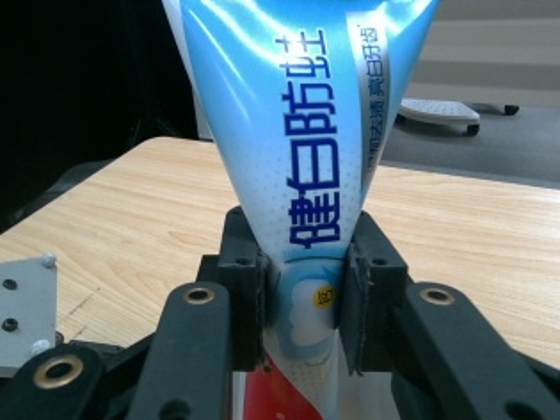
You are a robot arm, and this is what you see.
**Question:** What's the depth to the blue toothpaste tube at pixel (303, 157)? A rough figure will do.
**Answer:** Its depth is about 74mm.

**Question:** Now determine: pixel (477, 141) or pixel (317, 88), which is farther from the camera?
**Answer:** Pixel (477, 141), it's more distant.

**Question:** Pixel (516, 84) vs pixel (130, 155): is the first one nearer the camera? Write 1 for yes and 0 for no.
**Answer:** 0

**Question:** Depth check: is pixel (196, 136) in front of pixel (86, 29) from the camera's point of view? Write 1 for yes and 0 for no.
**Answer:** 0

